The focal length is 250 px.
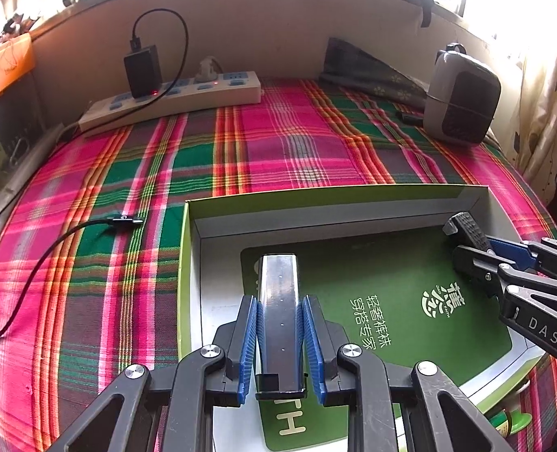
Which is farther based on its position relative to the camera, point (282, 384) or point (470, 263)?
point (470, 263)

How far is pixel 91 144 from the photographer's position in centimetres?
24.0

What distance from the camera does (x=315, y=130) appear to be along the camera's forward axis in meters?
0.25

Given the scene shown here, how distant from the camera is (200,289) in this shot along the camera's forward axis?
5.30 inches

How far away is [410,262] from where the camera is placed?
15.2 centimetres

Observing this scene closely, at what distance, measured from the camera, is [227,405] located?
0.204 ft

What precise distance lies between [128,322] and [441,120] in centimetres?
37.4

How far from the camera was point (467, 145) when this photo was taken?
27.6cm

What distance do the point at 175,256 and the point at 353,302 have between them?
0.367ft

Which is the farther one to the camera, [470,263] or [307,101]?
[307,101]

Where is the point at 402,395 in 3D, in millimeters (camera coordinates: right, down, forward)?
(40, 53, 59)

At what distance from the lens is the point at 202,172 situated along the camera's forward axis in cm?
20.0

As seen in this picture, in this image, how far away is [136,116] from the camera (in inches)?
10.27

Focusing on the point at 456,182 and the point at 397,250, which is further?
the point at 456,182

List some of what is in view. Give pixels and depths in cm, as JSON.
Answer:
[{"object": "green sheet", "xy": [420, 316], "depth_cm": 12.8}, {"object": "box", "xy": [197, 279], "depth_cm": 13.1}, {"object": "woven plaid cloth", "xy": [115, 190], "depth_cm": 18.7}, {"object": "power strip", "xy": [172, 99], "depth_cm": 26.2}, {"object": "slim bar", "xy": [278, 312], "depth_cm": 11.7}]

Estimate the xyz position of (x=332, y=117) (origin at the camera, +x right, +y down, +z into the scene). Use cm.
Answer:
(6.5, -13.3, 28.2)

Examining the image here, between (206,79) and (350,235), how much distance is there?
0.902 feet

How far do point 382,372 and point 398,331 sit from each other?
0.07m
